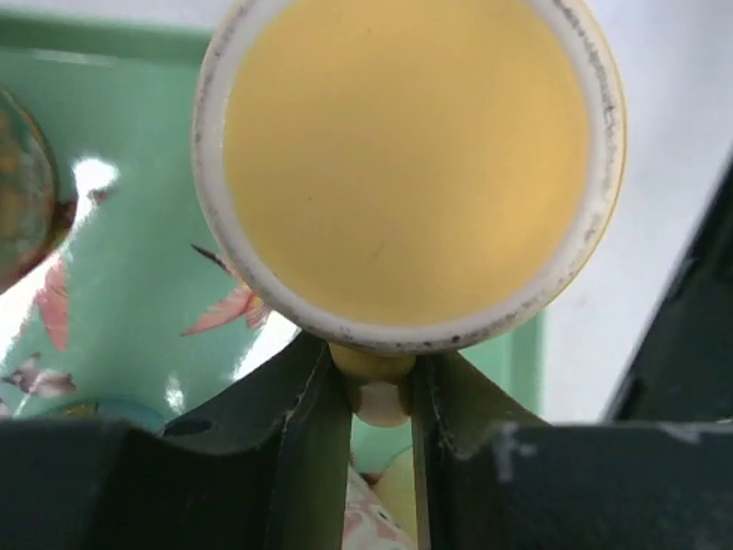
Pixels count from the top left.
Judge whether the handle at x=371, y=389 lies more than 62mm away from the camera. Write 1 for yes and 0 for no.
1
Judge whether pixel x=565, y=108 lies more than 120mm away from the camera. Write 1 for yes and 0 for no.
0
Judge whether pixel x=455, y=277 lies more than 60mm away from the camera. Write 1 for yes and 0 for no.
1
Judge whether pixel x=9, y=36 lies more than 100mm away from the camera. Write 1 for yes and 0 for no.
1
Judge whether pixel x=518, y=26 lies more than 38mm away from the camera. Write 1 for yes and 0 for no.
1
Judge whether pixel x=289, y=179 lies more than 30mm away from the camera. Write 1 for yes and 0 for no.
1
